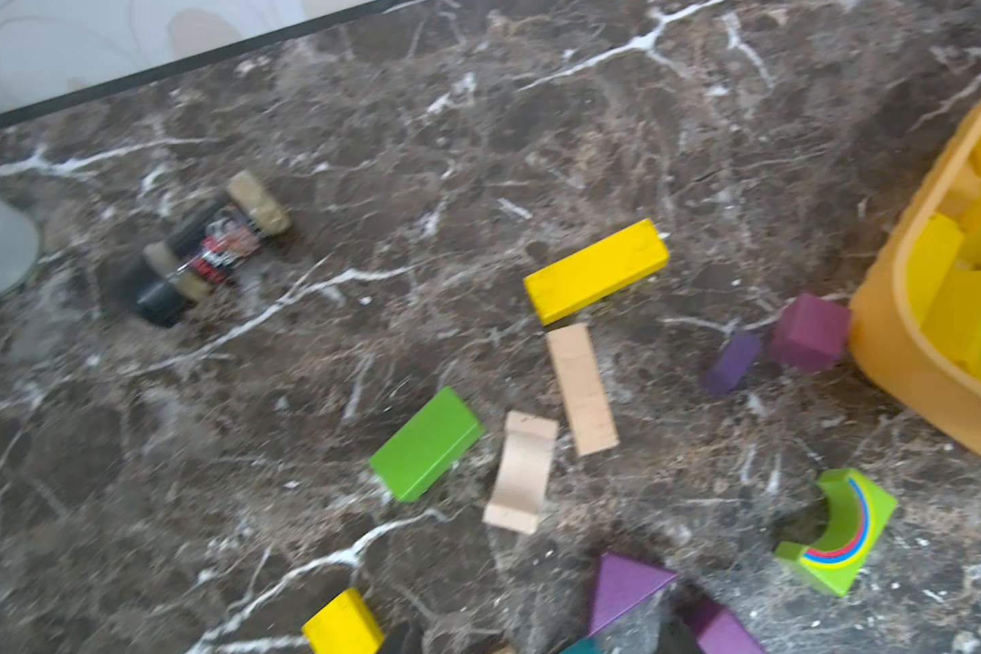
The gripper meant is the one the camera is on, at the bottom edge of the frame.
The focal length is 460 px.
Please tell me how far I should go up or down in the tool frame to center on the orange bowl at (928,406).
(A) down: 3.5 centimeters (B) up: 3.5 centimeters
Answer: A
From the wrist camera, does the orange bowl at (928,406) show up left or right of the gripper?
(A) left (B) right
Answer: B
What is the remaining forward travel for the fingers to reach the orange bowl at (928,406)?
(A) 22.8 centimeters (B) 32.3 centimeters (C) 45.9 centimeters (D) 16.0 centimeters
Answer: D
